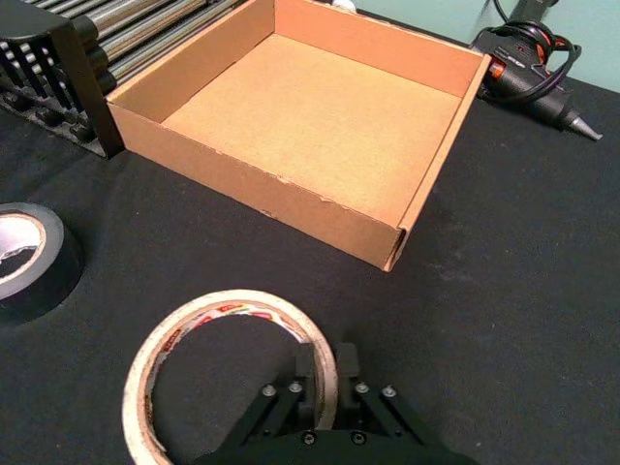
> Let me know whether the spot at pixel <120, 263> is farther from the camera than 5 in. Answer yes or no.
yes
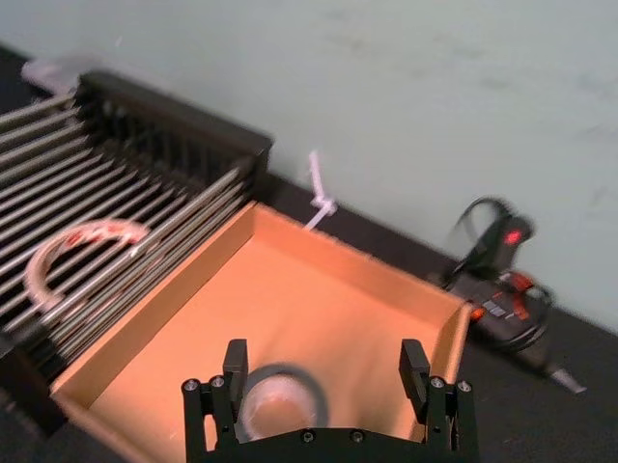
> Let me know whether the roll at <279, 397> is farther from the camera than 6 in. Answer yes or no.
yes
